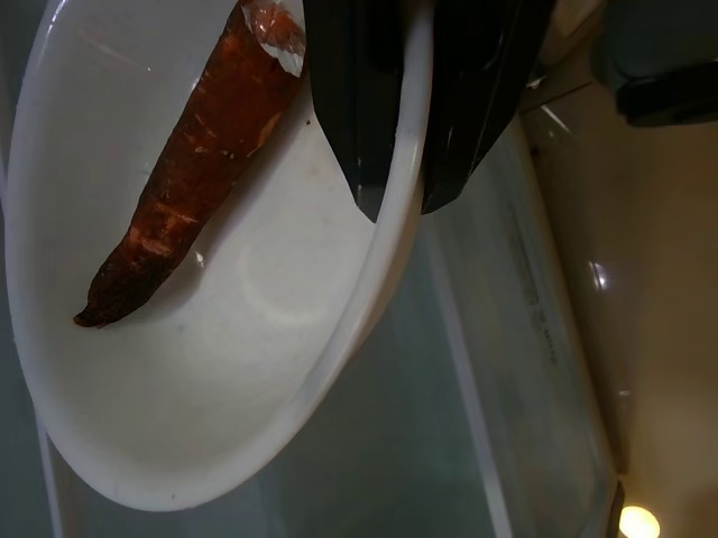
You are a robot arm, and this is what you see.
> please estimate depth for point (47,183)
About 169 millimetres
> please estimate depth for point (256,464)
About 83 millimetres
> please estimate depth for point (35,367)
About 145 millimetres
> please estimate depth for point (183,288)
About 159 millimetres
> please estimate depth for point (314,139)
About 128 millimetres
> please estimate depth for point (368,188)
About 77 millimetres
